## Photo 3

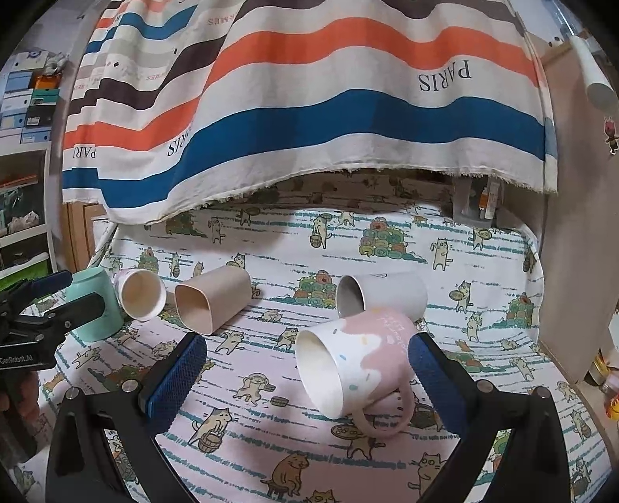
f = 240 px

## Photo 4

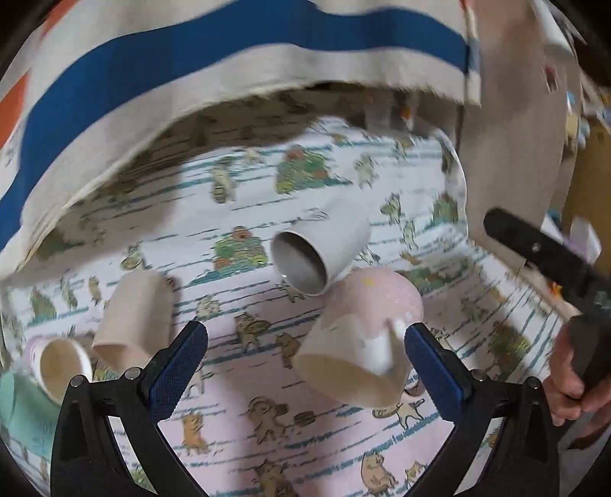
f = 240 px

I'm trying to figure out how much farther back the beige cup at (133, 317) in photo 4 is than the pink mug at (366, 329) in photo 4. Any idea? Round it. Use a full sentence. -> Relative to the camera, the beige cup at (133, 317) in photo 4 is deeper than the pink mug at (366, 329) in photo 4 by 0.03 meters.
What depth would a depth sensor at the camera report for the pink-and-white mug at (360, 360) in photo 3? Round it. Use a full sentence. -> The pink-and-white mug at (360, 360) in photo 3 is at a depth of 0.15 meters.
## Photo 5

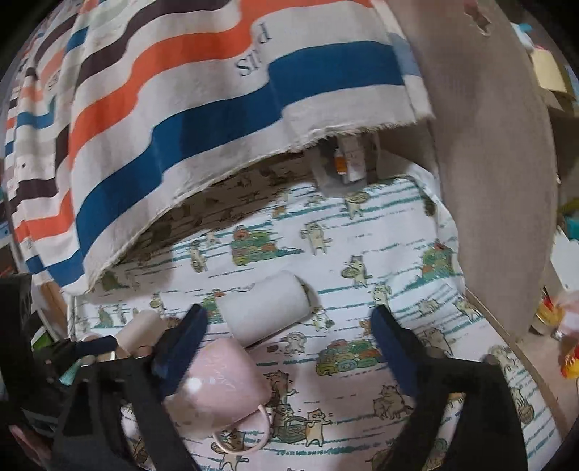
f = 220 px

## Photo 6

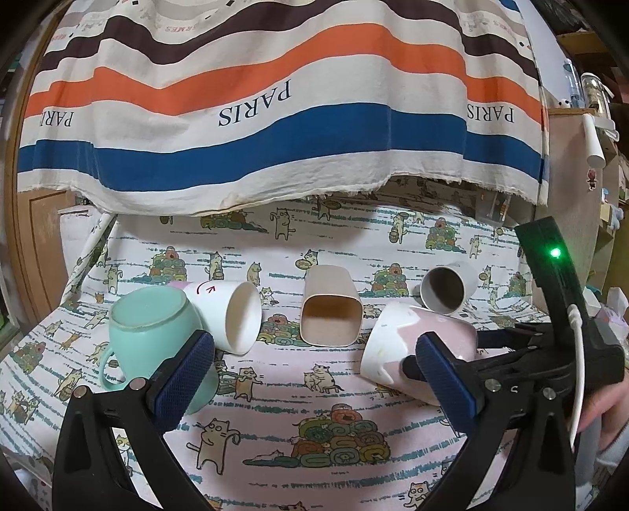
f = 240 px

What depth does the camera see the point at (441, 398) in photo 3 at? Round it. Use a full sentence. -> The range from the camera to the point at (441, 398) in photo 3 is 0.07 meters.
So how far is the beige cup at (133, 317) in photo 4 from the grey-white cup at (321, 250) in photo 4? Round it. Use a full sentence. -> The grey-white cup at (321, 250) in photo 4 lies at a distance from the beige cup at (133, 317) in photo 4 of about 0.19 meters.
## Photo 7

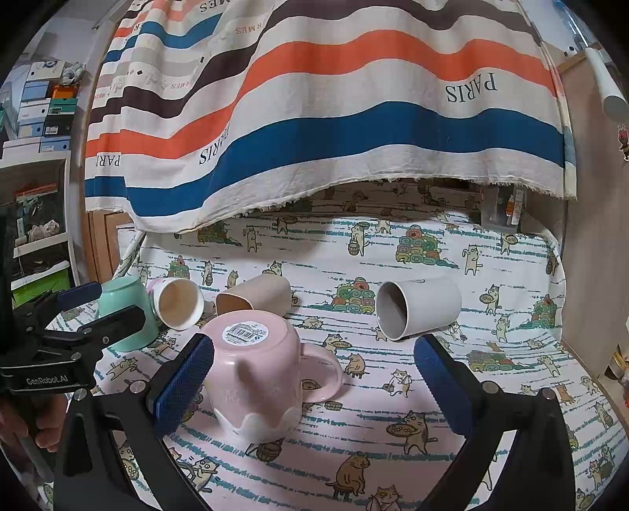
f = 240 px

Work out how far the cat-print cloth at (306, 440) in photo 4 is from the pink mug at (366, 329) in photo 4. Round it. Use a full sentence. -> distance from the cat-print cloth at (306, 440) in photo 4 to the pink mug at (366, 329) in photo 4 is roughly 0.11 meters
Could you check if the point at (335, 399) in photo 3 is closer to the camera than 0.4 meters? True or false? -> true
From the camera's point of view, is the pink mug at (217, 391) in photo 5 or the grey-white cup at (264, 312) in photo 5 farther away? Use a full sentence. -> Depth comparison of the grey-white cup at (264, 312) in photo 5 and the pink mug at (217, 391) in photo 5: the farther is the grey-white cup.
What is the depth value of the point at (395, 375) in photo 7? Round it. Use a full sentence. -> From the look of it, the point at (395, 375) in photo 7 is 0.24 meters from the camera.
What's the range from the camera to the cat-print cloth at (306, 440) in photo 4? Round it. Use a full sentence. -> Relative to the camera, the cat-print cloth at (306, 440) in photo 4 sits at a depth of 0.14 meters.
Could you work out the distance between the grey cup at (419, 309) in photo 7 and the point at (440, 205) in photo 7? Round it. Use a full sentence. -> The vector from the grey cup at (419, 309) in photo 7 to the point at (440, 205) in photo 7 has a length of 0.28 meters.
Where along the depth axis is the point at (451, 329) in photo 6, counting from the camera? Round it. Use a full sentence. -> The point at (451, 329) in photo 6 is at a depth of 0.17 meters.
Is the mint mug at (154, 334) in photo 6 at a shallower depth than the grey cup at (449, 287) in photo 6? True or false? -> true
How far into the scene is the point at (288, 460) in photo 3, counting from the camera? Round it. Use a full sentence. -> The distance from the camera to the point at (288, 460) in photo 3 comes out to 0.13 meters.
